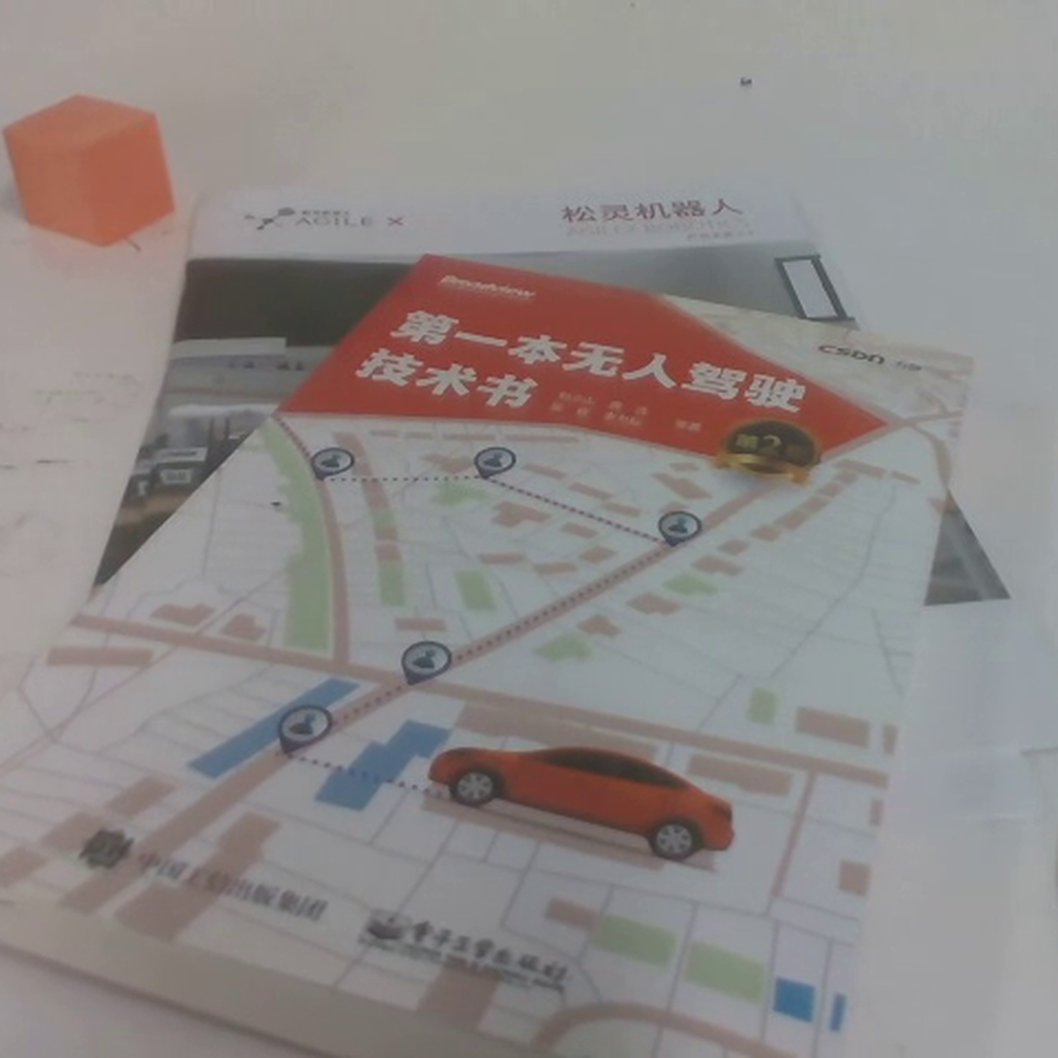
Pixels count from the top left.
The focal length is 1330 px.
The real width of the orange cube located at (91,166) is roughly 5 cm.
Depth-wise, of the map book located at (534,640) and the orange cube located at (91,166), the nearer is the map book.
